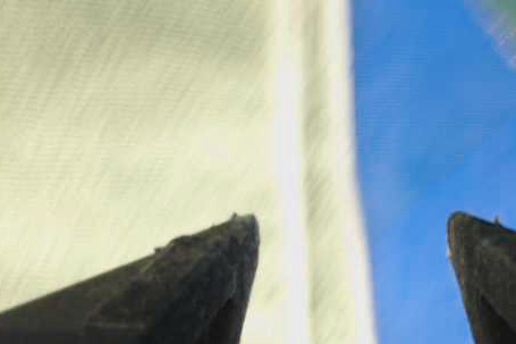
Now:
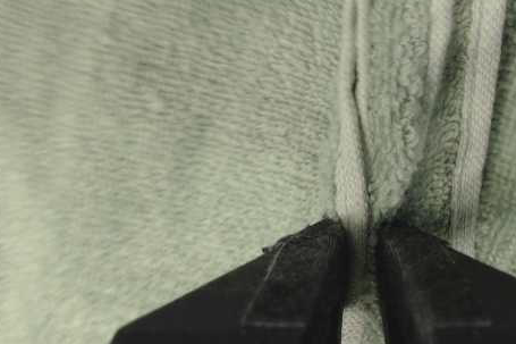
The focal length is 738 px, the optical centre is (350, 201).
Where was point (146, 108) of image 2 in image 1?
out of view
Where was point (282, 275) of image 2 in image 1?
on the gripper
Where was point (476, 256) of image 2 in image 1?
moved
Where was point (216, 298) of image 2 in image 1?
on the gripper
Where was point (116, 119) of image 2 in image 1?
out of view
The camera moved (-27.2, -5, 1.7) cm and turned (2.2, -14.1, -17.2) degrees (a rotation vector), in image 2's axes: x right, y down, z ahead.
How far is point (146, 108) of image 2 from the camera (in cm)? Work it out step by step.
Same point in image 1: out of view, so can't triangulate
Depth by eye ≈ 18.3 cm
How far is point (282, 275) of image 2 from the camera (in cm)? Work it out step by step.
Same point in image 1: it moves with the camera, so can't triangulate
Depth by eye ≈ 11.6 cm
